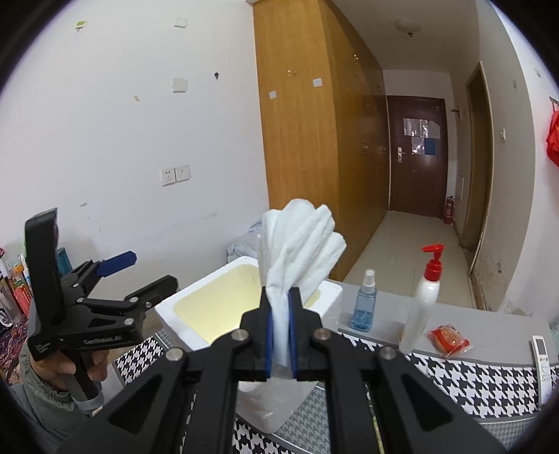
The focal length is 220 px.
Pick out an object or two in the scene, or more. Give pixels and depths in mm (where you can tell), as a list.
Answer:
- red packet [449,337]: 267 mm
- box [168,307]: 233 mm
- blue spray bottle [365,304]: 348 mm
- white pump bottle [425,297]: 251 mm
- folded white foam sheet [300,244]: 125 mm
- remote control [543,356]

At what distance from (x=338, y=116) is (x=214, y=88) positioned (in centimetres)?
80.6

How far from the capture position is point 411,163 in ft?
9.532

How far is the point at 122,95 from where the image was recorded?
2.109ft

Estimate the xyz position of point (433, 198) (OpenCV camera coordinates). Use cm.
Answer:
(257.0, -65.2, 287.0)

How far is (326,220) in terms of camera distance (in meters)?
0.142

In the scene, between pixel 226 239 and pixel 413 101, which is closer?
pixel 226 239

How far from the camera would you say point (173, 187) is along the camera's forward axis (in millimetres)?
1029

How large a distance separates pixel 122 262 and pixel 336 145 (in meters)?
1.295

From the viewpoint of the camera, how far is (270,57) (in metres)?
1.172

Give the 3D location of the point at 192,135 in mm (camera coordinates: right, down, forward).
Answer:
(-497, -580, 1045)

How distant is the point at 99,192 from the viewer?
69.9 cm

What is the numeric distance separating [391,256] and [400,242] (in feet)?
1.347

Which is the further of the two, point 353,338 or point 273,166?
point 273,166

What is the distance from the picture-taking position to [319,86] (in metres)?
1.098

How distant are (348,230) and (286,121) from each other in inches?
37.05

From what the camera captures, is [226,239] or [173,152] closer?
[173,152]

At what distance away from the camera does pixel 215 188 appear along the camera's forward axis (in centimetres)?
126.4
